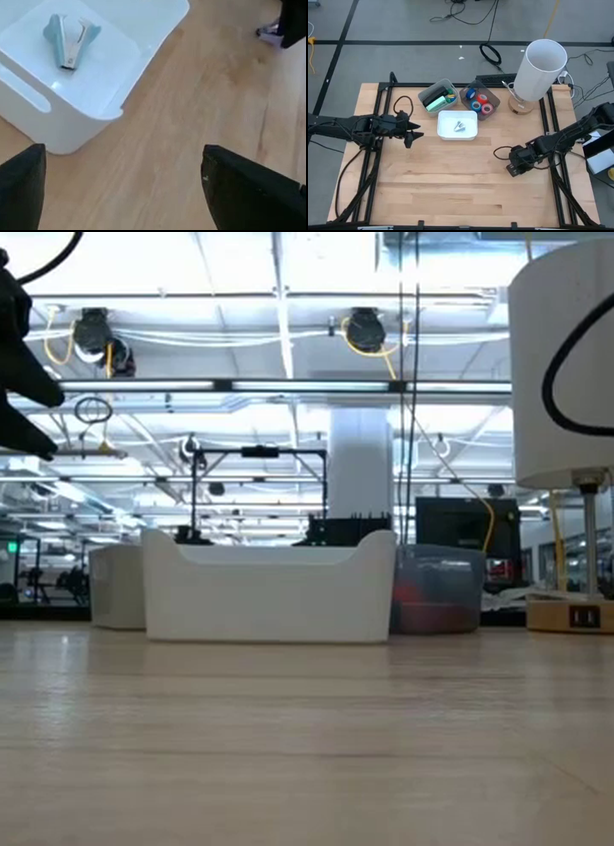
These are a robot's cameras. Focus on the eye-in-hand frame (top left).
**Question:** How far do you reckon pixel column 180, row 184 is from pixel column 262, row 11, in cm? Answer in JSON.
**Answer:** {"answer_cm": 40.2}

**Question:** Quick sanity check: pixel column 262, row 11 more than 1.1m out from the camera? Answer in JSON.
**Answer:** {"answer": false}

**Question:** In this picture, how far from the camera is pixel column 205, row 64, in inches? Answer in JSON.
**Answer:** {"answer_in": 17.1}

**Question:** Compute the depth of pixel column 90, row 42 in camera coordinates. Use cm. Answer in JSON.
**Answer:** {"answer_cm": 31.7}

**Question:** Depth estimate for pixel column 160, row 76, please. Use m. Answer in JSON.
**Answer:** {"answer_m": 0.378}

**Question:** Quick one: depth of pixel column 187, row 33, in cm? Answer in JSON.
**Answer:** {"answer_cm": 44.9}

